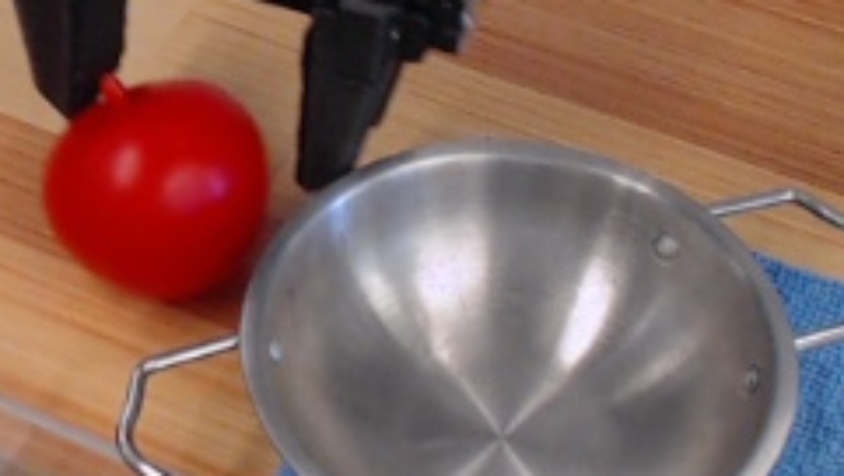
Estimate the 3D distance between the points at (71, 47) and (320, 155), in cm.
5.4
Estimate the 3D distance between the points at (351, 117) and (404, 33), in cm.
2.0
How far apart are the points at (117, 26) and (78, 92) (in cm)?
2.0
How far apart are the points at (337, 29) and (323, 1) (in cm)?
1.1
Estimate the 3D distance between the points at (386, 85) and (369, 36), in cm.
1.3
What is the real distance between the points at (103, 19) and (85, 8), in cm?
1.3
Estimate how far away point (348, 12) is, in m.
0.392
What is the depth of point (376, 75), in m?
0.399
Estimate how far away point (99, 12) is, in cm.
43.6
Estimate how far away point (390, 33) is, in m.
0.393
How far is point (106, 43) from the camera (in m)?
0.446
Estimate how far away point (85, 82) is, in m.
0.440
